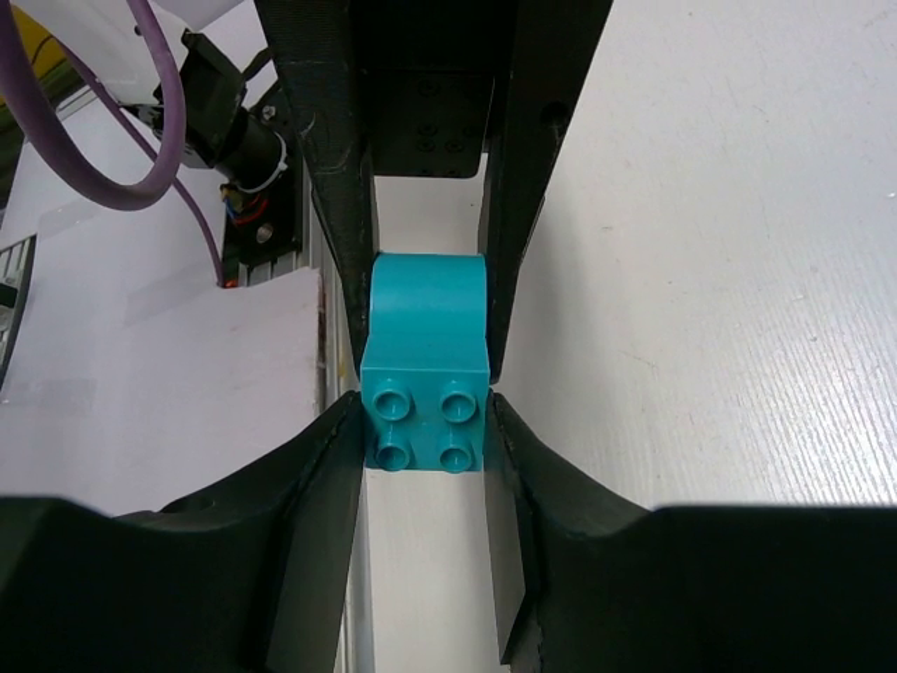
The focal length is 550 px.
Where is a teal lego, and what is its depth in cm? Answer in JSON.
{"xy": [425, 363], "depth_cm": 13.6}
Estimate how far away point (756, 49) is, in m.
0.356
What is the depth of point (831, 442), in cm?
27.3
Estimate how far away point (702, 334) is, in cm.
31.8
